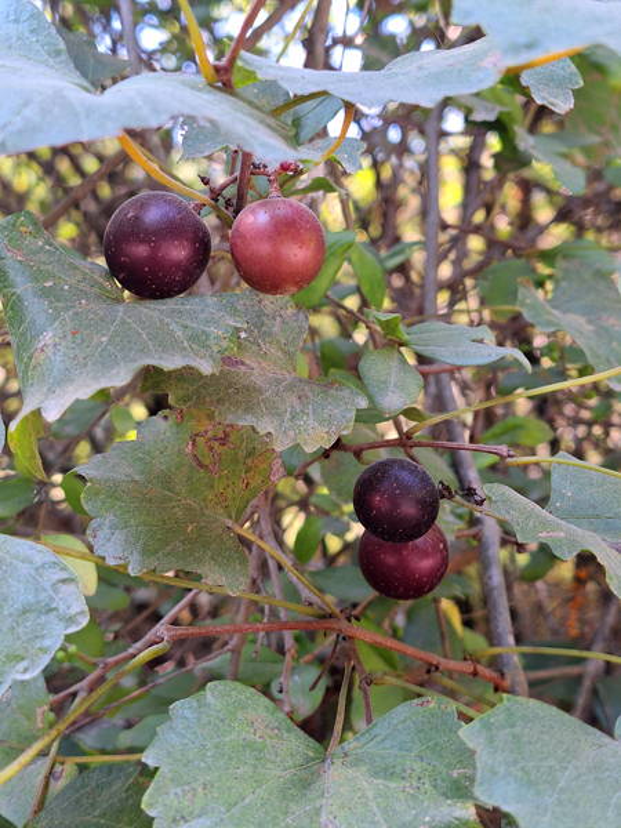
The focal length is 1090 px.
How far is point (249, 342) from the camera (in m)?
0.215
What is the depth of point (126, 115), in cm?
16.1
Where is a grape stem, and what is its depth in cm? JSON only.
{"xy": [338, 629], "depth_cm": 21.3}
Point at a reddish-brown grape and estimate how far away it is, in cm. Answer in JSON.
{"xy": [156, 246], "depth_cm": 19.8}
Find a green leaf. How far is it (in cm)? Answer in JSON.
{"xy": [399, 76], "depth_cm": 17.9}
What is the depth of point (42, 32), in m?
0.189
